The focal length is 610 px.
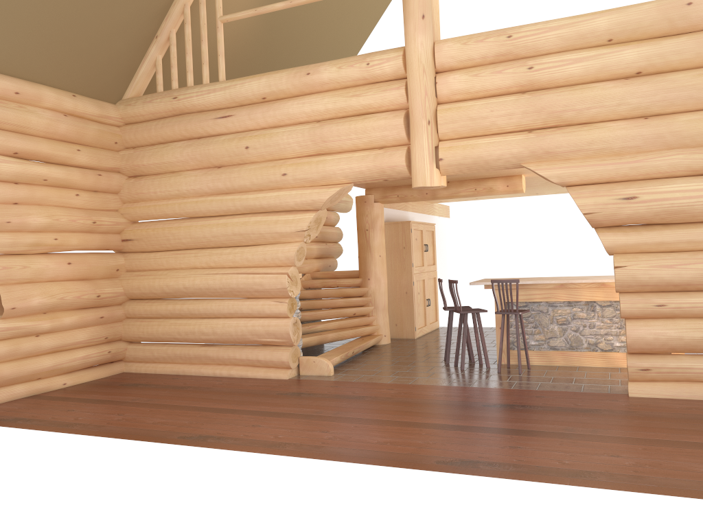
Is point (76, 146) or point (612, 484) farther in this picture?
point (76, 146)

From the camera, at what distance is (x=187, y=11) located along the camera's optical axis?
9.59 meters

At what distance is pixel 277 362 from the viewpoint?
29.1ft

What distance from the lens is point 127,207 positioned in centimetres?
999

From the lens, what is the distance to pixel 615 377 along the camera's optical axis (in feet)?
26.1

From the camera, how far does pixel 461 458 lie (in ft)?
16.8

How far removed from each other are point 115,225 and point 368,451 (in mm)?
6375

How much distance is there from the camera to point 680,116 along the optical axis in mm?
6795

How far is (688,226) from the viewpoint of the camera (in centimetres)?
686

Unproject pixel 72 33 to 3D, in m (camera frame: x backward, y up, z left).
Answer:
(-8.59, 3.25, 3.94)

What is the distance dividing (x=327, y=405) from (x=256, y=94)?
4691mm

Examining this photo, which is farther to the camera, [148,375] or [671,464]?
[148,375]

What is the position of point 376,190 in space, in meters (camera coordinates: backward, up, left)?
(-11.74, 1.41, -0.48)

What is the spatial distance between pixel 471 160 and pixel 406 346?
184 inches

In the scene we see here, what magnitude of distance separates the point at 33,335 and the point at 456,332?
8110mm

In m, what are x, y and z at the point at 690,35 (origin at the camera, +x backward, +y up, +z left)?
(-6.78, 2.54, -3.78)

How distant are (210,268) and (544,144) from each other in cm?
523

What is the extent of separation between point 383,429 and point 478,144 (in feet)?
12.3

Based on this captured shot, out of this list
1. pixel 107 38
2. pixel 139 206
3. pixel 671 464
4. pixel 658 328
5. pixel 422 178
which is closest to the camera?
pixel 671 464

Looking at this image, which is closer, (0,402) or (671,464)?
(671,464)

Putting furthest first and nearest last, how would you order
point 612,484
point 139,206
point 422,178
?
point 139,206, point 422,178, point 612,484

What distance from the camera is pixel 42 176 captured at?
8.57 meters

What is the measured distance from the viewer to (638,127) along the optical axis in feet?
22.7
